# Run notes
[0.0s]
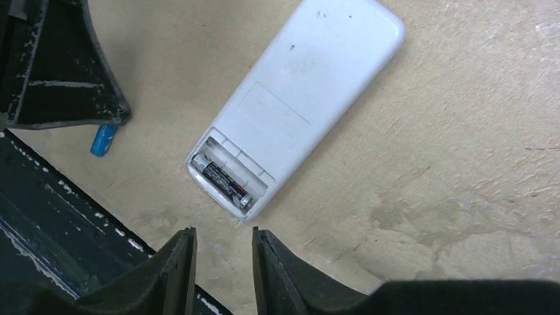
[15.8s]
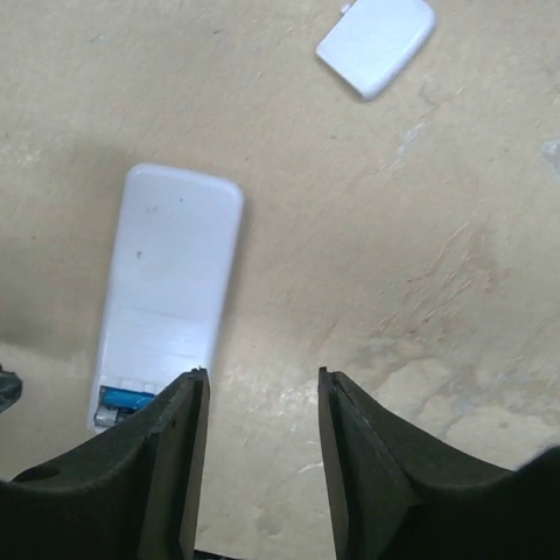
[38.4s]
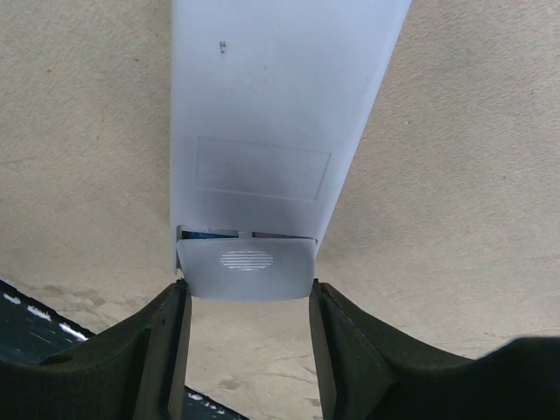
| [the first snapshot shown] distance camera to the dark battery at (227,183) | 20.3 cm. |
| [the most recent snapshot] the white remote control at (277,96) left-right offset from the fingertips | 0.7 cm to the right. |
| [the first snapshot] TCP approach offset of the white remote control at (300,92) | 7.1 cm. |
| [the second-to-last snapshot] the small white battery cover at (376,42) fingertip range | 16.8 cm. |
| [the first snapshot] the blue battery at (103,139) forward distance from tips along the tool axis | 9.7 cm. |
